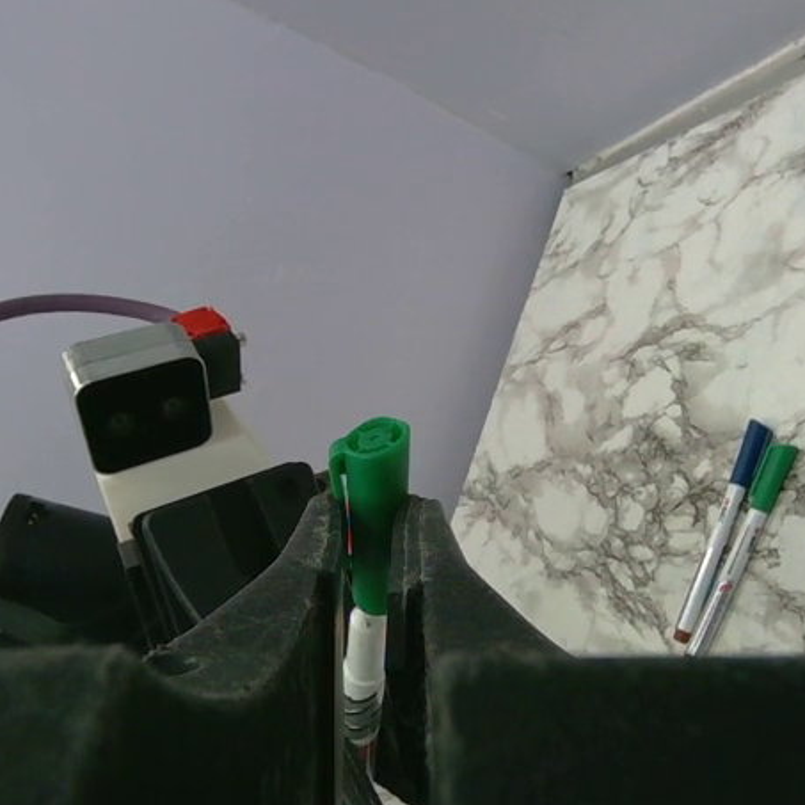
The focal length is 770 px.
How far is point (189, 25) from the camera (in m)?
0.762
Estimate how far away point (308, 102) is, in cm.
80.6
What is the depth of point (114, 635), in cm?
31.0
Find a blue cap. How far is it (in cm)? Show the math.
Pixel: (757, 436)
Opposite edges: (739, 486), (762, 425)
Size in the image = √((762 - 739)² + (486 - 425)²) = 65 px
Real size ≈ 3.9 cm
Distance = focal length × real size / size in the image = 770 × 3.9 / 65 = 46.2 cm
